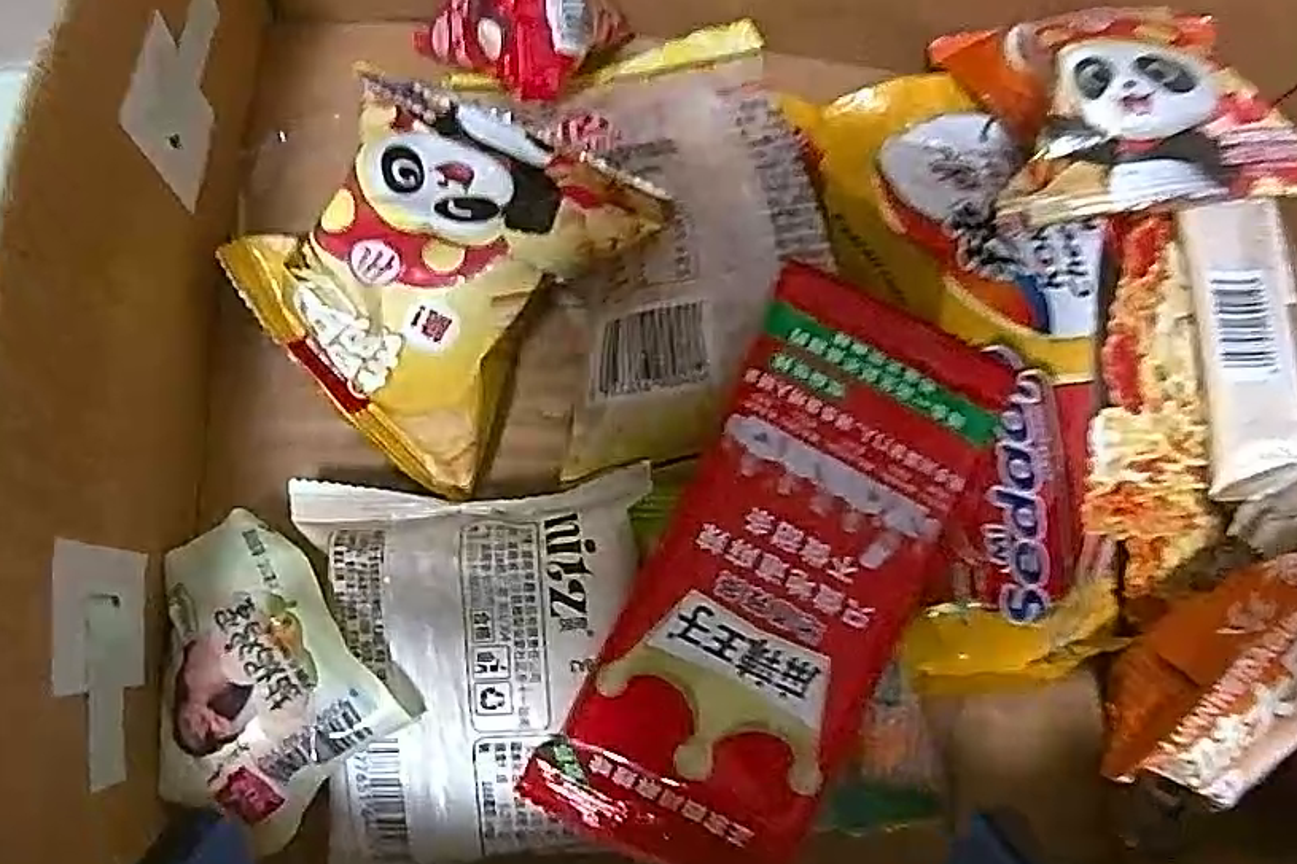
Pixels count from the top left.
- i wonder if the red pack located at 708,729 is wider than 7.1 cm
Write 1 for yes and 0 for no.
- 0
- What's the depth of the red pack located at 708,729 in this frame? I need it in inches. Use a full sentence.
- Along the camera's viewing axis, the red pack located at 708,729 is 7.8 in out.
